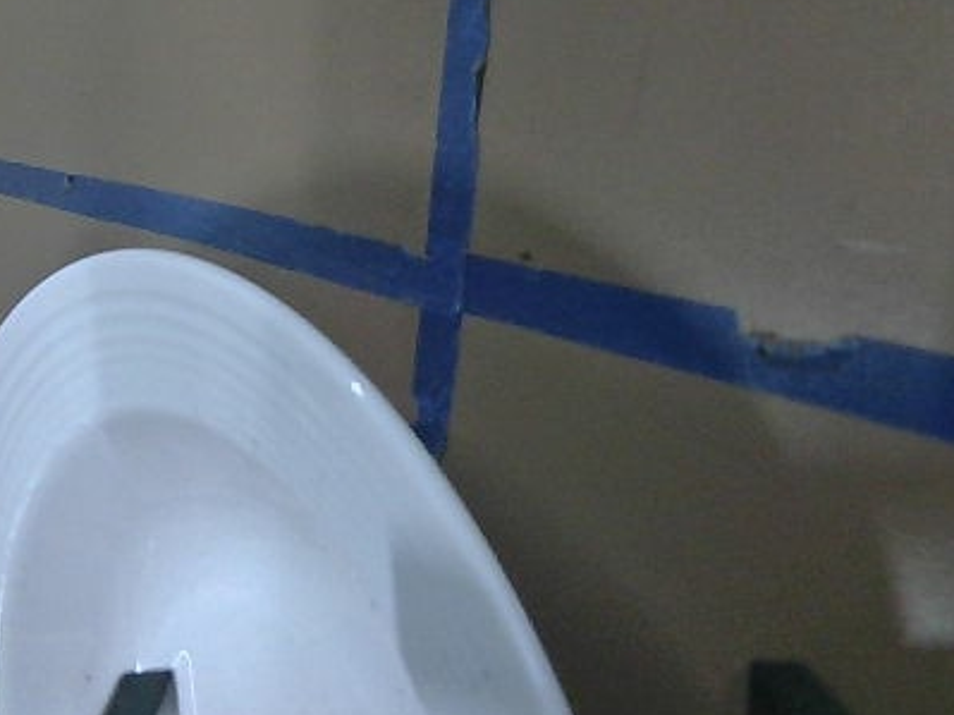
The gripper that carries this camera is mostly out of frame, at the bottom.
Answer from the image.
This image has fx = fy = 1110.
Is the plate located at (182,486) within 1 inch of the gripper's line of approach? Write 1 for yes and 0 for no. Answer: 0
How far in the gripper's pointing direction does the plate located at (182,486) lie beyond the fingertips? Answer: About 61 millimetres
